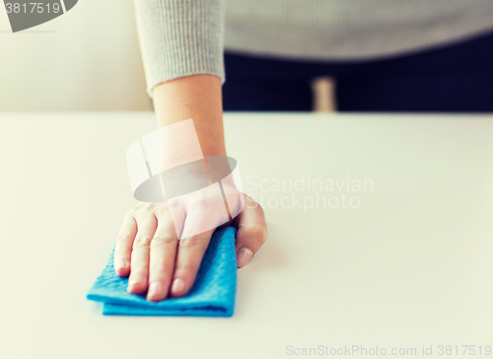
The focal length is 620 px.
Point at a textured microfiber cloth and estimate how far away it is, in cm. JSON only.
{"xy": [195, 302], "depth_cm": 57.7}
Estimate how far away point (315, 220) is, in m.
0.752
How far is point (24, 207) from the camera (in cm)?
77.3
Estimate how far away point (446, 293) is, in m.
0.615
